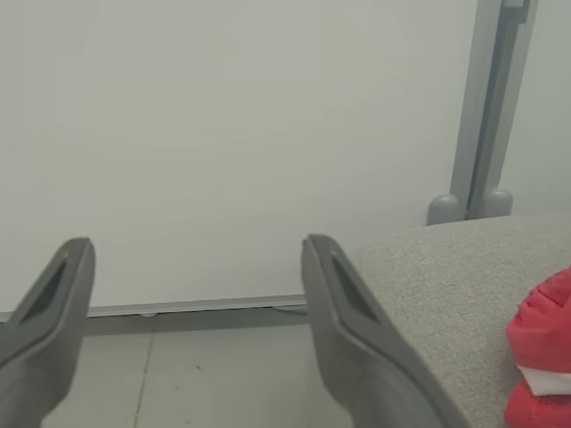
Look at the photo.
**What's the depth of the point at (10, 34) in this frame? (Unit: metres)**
Roughly 0.588 meters.

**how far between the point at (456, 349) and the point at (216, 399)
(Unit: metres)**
They're about 0.491 meters apart.

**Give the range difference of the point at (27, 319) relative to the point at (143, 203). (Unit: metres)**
Roughly -0.653 meters.

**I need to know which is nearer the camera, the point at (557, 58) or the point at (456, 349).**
Looks like the point at (456, 349).

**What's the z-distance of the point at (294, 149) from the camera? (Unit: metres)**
That's 0.727 meters.

